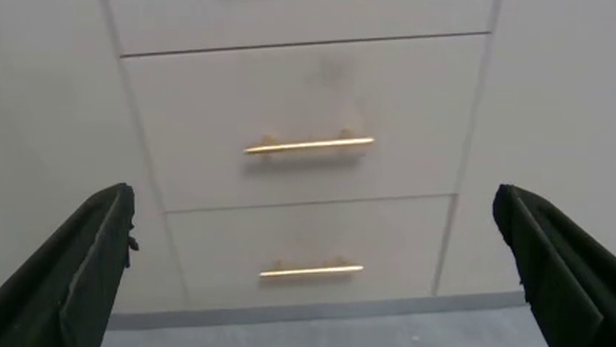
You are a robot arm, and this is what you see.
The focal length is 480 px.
Question: how about the point at (19, 65), is it farther than 12 inches from the camera
(yes/no)
Answer: Yes

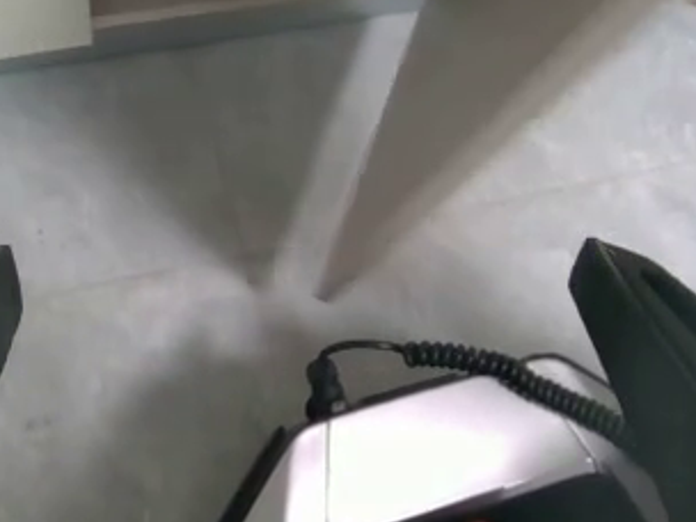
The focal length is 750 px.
Question: how about the point at (172, 372), is it farther than 13 inches from the camera
(yes/no)
Answer: Yes

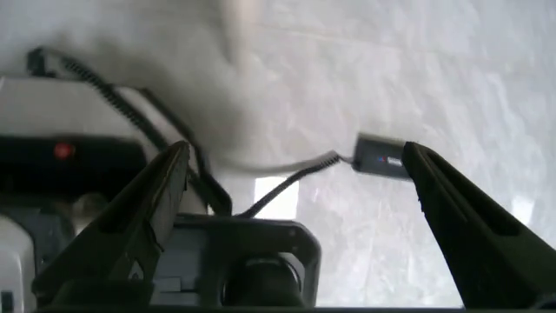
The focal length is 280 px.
Question: how about the point at (424, 60), is it farther than 60 inches from the camera
(yes/no)
Answer: No

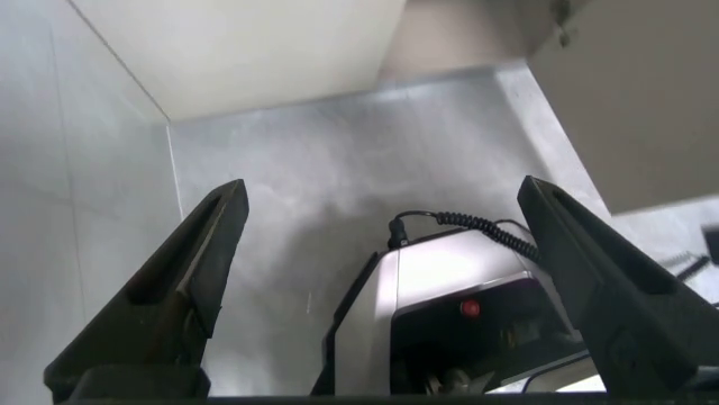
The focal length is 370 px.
Question: how about the point at (597, 83), is it farther than 17 inches from the camera
(yes/no)
Answer: Yes

